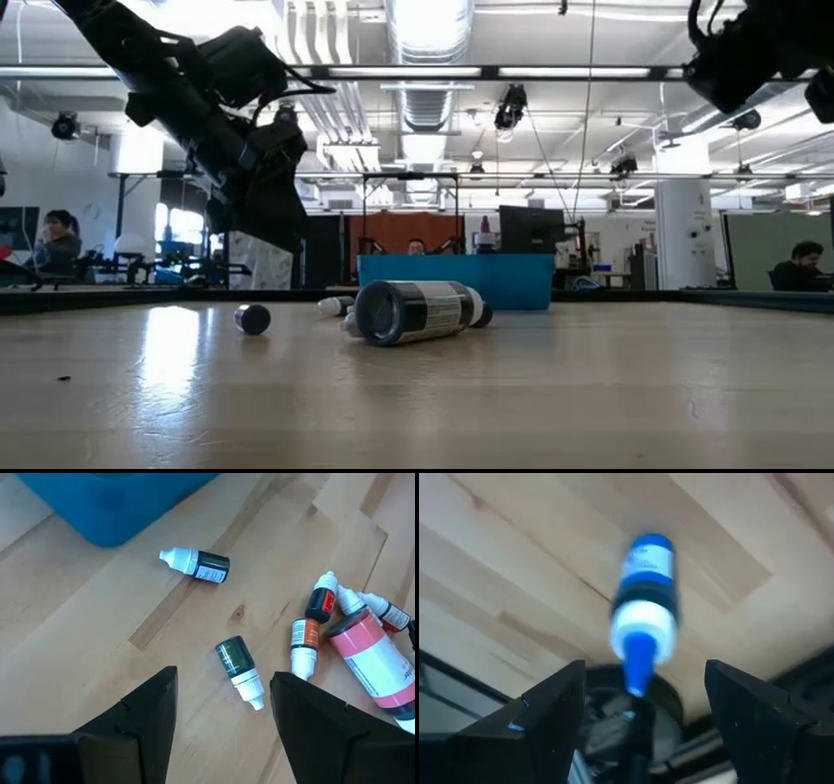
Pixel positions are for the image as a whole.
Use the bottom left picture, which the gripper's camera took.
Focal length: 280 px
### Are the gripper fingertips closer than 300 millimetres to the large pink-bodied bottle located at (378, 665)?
Yes

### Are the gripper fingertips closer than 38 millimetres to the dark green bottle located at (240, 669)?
No

